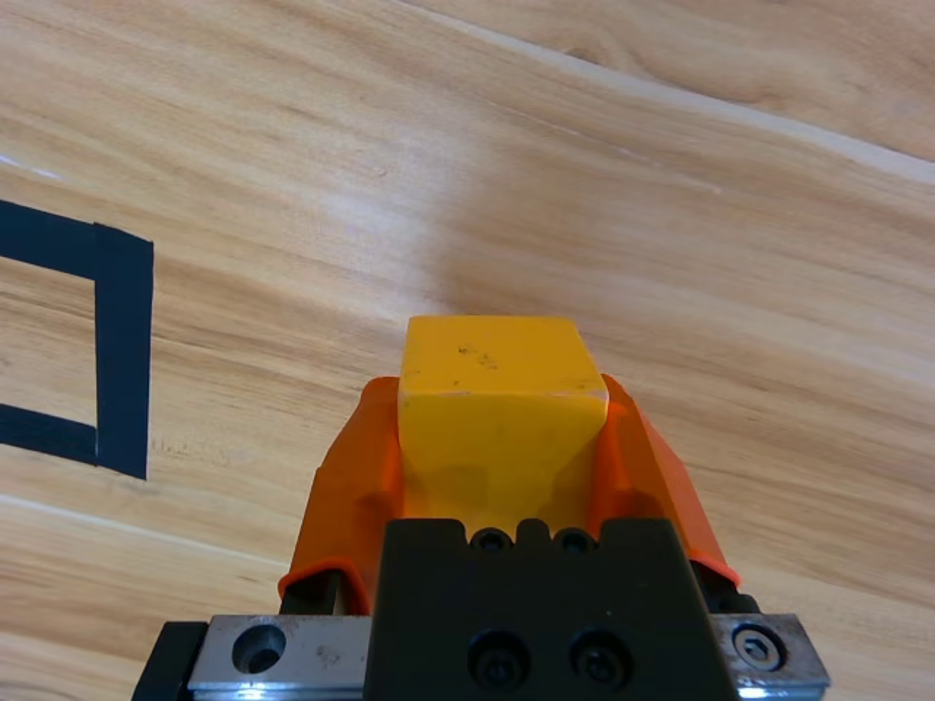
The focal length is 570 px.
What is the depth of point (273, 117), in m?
0.168
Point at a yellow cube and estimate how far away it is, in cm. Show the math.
Position in the image: (501, 393)
Opposite edges: (399, 425), (602, 425)
Span in the image = 602 − 399 = 203 px
Real span ≈ 4.2 cm
Depth = focal length × real span / span in the image = 570 × 4.2 / 203 = 11.8 cm
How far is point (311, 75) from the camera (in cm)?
16.2
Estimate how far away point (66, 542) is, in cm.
25.0
